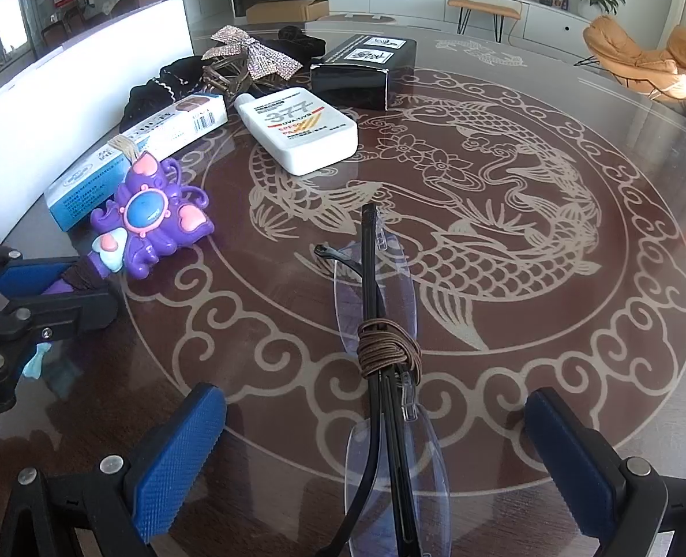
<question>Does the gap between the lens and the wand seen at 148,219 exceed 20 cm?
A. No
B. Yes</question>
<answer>A. No</answer>
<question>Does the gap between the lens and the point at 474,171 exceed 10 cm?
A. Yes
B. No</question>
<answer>A. Yes</answer>
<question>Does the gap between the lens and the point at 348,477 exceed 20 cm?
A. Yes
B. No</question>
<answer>B. No</answer>
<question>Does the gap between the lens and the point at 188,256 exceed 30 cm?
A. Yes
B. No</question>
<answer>B. No</answer>
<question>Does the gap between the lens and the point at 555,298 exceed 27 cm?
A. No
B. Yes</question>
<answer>A. No</answer>
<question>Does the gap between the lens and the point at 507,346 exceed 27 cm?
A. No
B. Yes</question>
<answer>A. No</answer>
